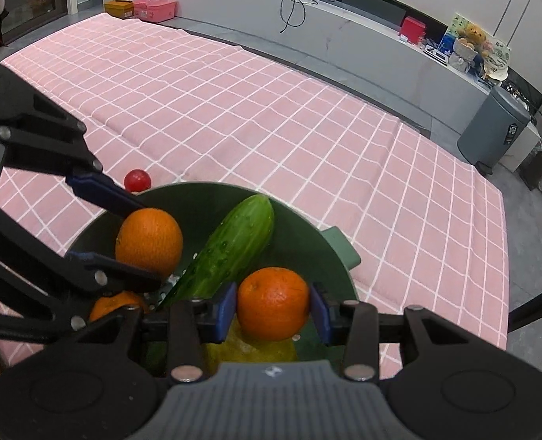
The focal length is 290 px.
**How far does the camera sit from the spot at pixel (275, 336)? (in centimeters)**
about 13.8 centimeters

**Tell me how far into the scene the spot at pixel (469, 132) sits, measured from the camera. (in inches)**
about 47.7 inches

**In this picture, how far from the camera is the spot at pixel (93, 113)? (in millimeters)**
about 356 millimeters

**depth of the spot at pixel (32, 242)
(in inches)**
about 3.4 inches

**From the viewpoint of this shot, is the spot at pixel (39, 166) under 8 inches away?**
yes

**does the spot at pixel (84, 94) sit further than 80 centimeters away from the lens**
no

